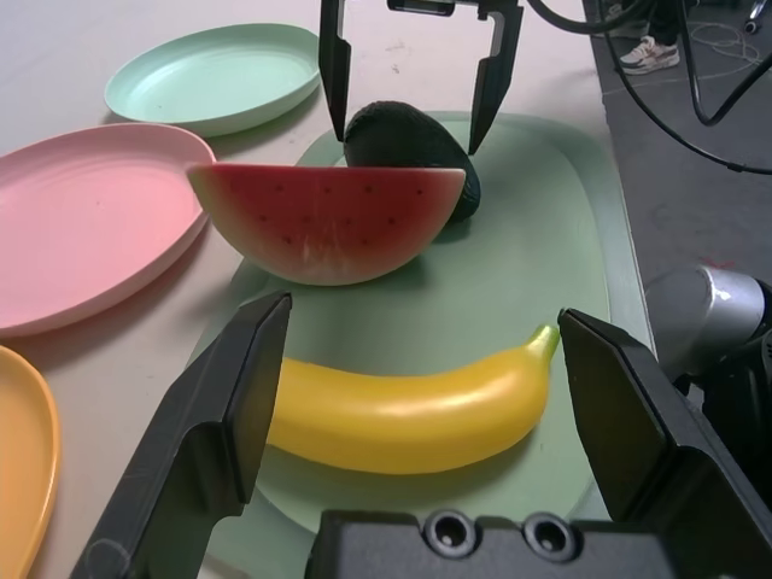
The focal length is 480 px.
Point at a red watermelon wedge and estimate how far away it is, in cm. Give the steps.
Position in the image: (320, 226)
Edge pixels: (214, 222), (440, 228)
Apparent size = sqrt((440 - 214)**2 + (228 - 222)**2) = 226 px
Actual size ~ 10.6 cm
Distance from the camera = focal length * actual size / apparent size = 480 * 10.6 / 226 = 22.5 cm
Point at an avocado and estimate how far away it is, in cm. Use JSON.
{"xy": [390, 133], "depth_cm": 25.8}
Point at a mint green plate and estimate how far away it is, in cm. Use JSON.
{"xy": [218, 81], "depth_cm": 42.9}
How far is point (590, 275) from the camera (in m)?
0.246
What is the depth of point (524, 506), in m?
0.179
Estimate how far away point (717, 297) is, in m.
0.431
